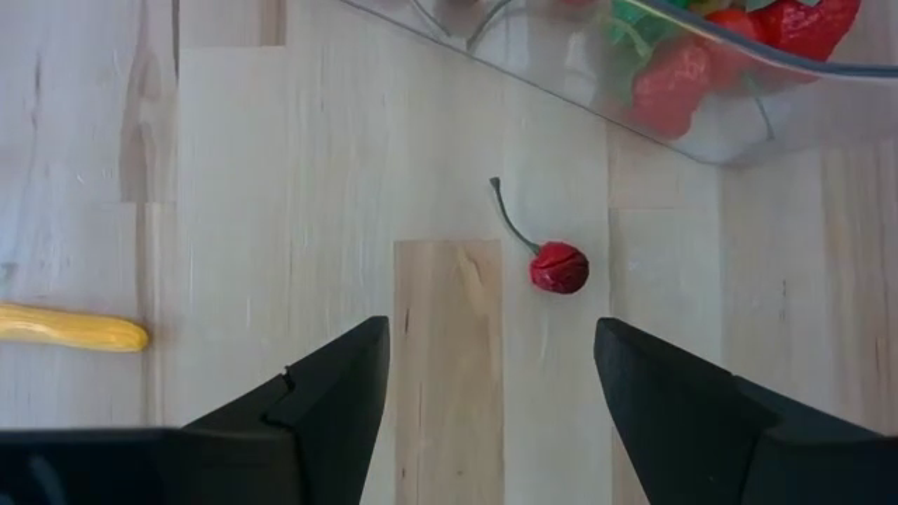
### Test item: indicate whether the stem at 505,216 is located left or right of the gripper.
right

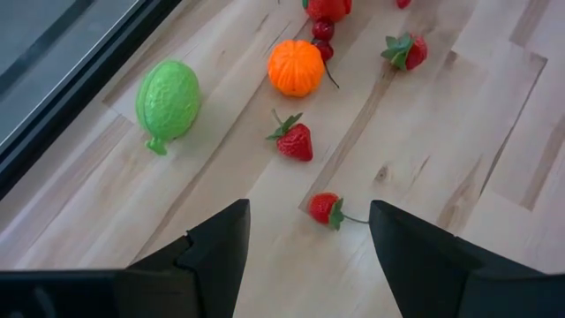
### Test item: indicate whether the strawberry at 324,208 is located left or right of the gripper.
right

